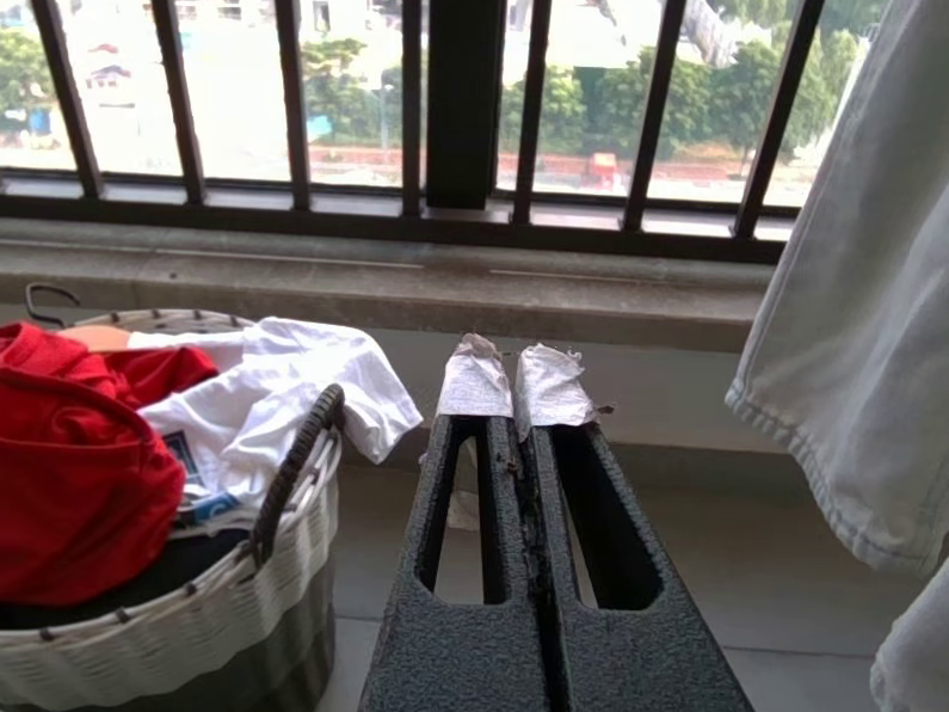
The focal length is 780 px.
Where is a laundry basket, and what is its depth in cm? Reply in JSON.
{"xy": [172, 686], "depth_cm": 57.9}
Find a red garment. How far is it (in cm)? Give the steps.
Position in the image: (18, 513)
Opposite edges: (2, 601), (41, 331)
Size in the image = √((41 − 2)² + (601 − 331)²) = 273 px
Physical size ≈ 19.1 cm
Distance from the camera = focal length × physical size ÷ size in the image = 780 × 19.1 ÷ 273 = 54.6 cm
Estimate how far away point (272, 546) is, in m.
0.536
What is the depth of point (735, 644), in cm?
89.3
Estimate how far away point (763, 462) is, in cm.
102.2
